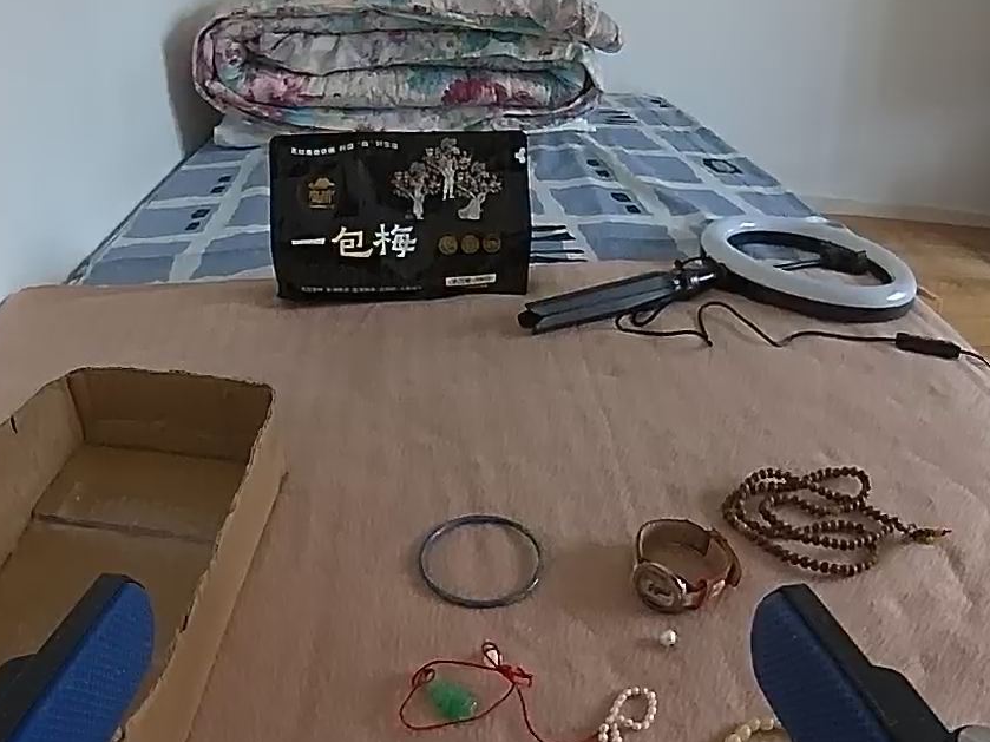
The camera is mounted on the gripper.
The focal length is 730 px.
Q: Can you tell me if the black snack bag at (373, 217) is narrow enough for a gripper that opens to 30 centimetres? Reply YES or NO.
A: YES
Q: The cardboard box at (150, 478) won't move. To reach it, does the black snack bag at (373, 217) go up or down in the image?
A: down
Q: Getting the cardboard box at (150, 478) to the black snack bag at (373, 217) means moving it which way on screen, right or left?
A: right
